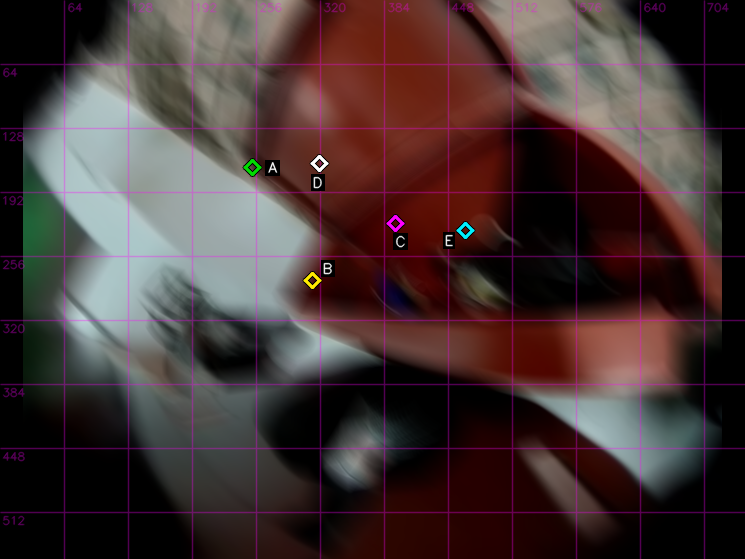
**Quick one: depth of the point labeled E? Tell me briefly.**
Estimated at 8.5 inches.

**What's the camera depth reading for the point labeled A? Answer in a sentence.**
I'd say 9.1 inches.

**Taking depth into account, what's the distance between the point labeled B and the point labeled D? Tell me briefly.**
Around 7.4 inches.

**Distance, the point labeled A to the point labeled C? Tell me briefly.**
Just about 11.2 inches.

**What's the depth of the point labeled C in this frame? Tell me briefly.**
Estimated at 10.0 inches.

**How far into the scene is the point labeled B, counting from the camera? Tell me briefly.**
10.9 inches or so.

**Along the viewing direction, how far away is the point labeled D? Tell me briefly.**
About 8.3 inches.

